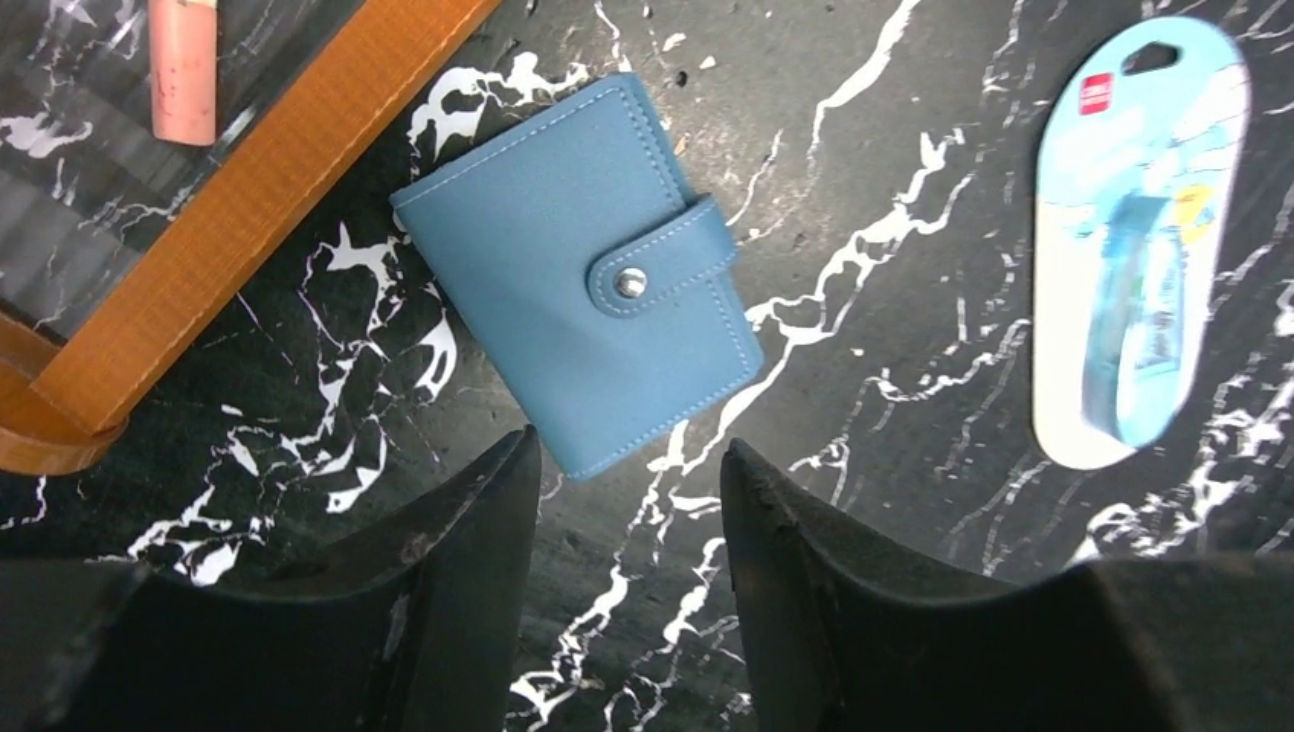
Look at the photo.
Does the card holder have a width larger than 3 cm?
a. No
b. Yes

b

